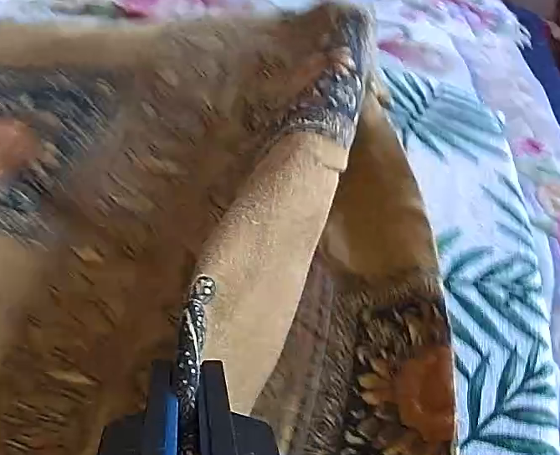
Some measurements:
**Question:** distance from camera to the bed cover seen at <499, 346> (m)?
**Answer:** Around 0.170 m

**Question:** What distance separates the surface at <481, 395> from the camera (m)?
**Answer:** Around 0.156 m

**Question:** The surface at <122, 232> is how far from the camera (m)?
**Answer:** Around 0.168 m

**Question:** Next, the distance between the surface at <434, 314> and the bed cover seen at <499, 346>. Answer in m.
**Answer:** Around 0.032 m

